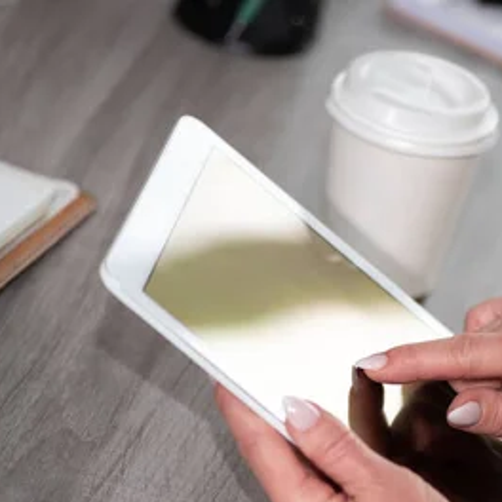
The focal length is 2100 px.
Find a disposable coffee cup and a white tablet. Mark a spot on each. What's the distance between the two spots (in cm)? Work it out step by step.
Disposable coffee cup: pixel (405, 158), depth: about 98.1 cm
White tablet: pixel (314, 335), depth: about 92.1 cm
Difference across the image: about 9.3 cm
Depth difference = 98.1 - 92.1 = 6.0 cm
Distance = sqrt(difference across the image^2 + depth difference^2) = sqrt(9.3^2 + 6.0^2) = 11.1 cm
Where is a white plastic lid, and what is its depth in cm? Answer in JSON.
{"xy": [415, 105], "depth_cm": 97.8}
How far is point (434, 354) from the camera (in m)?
0.908
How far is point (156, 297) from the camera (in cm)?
87.2
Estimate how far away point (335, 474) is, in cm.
85.4
